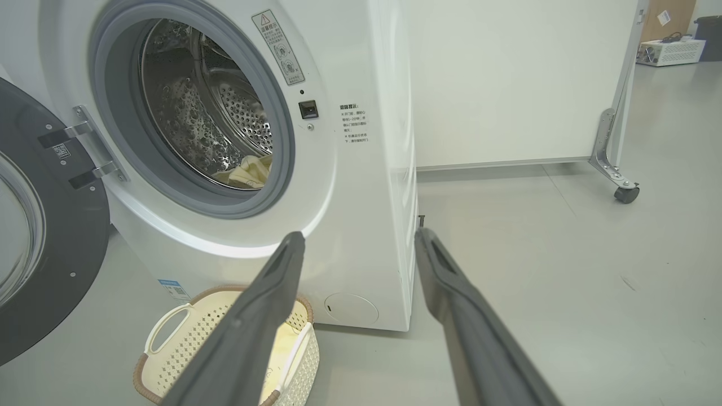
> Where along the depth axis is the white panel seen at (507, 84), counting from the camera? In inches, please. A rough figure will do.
Around 33 inches.
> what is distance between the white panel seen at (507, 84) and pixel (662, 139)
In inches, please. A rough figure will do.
Around 33 inches.
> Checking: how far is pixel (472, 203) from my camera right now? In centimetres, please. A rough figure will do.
Around 97 centimetres.
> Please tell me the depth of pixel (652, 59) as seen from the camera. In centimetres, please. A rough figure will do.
Around 169 centimetres.
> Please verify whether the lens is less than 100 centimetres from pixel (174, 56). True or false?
True.
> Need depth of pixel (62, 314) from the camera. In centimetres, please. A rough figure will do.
Around 45 centimetres.
